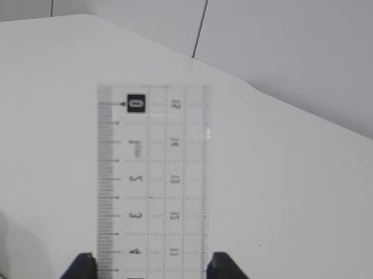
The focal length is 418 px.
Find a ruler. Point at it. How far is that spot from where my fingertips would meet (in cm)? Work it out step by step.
Where the fingertips would meet: pixel (149, 265), depth: about 12.1 cm
Ruler: pixel (152, 159), depth: about 12.1 cm
Forward = object depth - fingertip depth = 12.1 - 12.1 = 0.0 cm
Right of the fingertips: about 0.1 cm
Down from the fingertips: about -3.1 cm
Straight-line distance = sqrt(forward^2 + right^2 + down^2) = sqrt(0.0^2 + 0.1^2 + (-3.1)^2) = 3.1 cm
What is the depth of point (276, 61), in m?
0.731
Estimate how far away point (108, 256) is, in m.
0.122
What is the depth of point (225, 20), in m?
0.760
